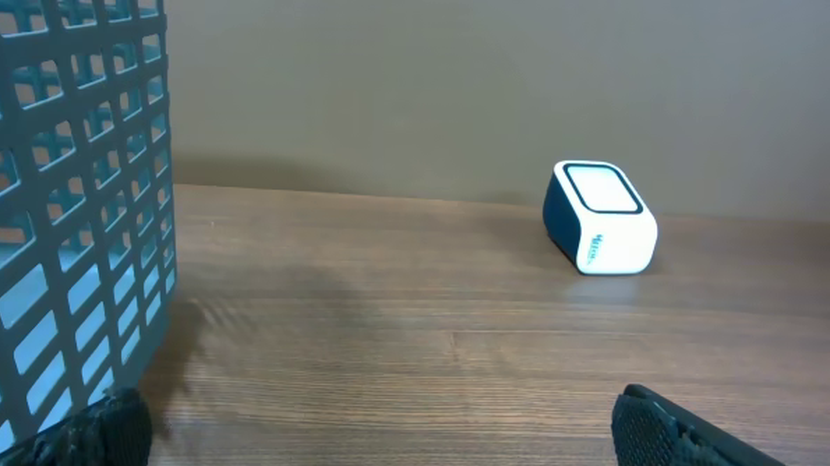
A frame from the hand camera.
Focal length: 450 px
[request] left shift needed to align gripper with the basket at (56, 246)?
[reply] yes
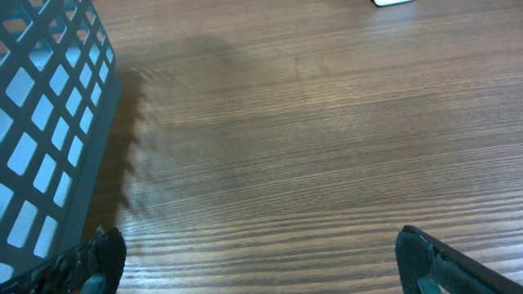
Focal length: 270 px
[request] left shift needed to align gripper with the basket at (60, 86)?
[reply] yes
